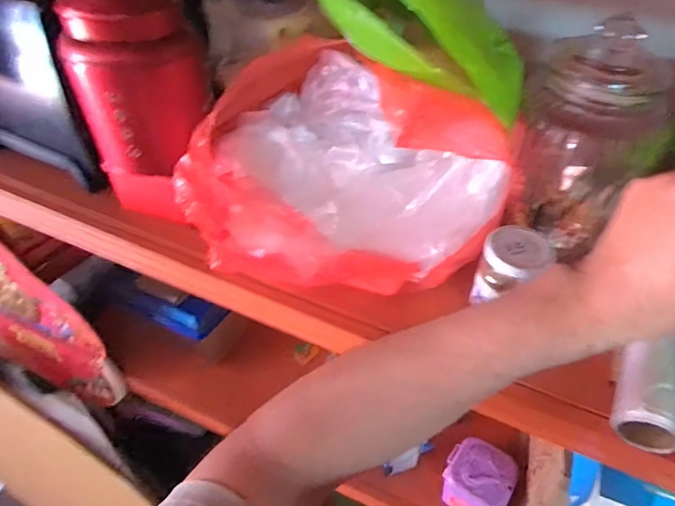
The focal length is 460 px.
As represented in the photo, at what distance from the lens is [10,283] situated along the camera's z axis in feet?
2.51

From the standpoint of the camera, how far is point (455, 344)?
28.3cm

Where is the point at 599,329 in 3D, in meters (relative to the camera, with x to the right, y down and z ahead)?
(0.145, 0.042, 0.238)

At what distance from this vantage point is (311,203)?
454 millimetres

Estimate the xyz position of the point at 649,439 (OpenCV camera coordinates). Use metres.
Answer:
(0.227, 0.136, 0.307)

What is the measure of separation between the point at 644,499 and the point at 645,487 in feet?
0.04

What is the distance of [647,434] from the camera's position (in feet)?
1.01

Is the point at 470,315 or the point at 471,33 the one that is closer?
the point at 470,315

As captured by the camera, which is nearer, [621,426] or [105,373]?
[621,426]

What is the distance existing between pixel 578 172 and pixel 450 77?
0.469 ft

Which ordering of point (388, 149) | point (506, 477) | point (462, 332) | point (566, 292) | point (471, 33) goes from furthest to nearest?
point (506, 477) > point (388, 149) > point (471, 33) > point (462, 332) > point (566, 292)

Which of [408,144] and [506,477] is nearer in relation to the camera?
[408,144]

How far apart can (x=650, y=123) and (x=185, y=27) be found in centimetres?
43.8

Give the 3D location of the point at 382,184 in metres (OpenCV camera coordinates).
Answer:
(0.048, -0.070, 0.472)

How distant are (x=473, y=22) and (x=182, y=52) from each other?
11.10 inches

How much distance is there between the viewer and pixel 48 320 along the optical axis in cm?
78.5

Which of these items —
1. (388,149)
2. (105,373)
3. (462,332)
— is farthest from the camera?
(105,373)

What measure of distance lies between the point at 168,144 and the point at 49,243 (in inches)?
19.92

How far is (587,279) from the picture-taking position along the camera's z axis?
0.25 meters

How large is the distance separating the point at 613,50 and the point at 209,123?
36.4 cm

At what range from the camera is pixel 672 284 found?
0.22m

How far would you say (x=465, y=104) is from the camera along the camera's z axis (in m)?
0.35

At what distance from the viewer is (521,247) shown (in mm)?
357
